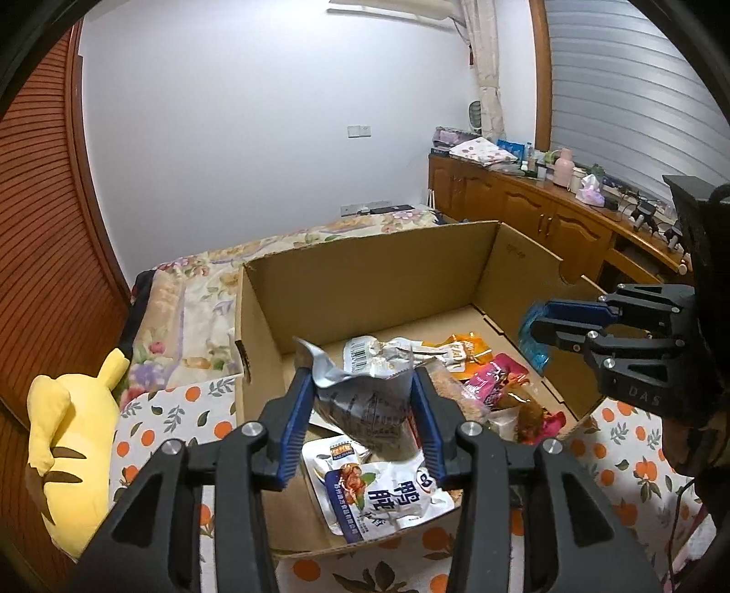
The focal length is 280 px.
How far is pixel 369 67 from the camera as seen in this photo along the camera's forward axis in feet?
4.660

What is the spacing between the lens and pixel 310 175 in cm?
177.8

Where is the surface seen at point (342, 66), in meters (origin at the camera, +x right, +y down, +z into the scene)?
(-0.136, -1.574, 1.371)

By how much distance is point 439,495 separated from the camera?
162 millimetres

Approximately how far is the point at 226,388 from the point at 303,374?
0.702 feet

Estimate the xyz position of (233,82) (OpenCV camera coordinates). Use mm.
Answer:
(-803, -1364, 1191)

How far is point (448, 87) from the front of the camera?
65.28 inches

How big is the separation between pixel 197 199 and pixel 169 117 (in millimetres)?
625

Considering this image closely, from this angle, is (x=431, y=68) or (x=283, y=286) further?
(x=431, y=68)

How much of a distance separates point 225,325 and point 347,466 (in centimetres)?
69.7

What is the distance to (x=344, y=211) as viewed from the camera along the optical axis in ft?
6.665

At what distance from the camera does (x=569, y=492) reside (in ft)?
0.150

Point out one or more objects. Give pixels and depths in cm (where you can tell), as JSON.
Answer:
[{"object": "open cardboard box", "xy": [365, 269], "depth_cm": 28.7}, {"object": "crumpled grey-and-silver snack packet", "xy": [365, 397], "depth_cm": 10.5}, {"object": "yellow plush toy", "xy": [69, 452]}, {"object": "orange-print cover", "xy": [151, 434], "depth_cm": 21.3}]

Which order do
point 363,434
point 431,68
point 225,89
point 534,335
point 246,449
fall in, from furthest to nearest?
point 431,68
point 225,89
point 534,335
point 363,434
point 246,449

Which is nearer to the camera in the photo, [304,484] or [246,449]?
[246,449]

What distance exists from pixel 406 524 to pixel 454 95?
250.2cm

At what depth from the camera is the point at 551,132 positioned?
1.285 m

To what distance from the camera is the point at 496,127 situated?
1.541m
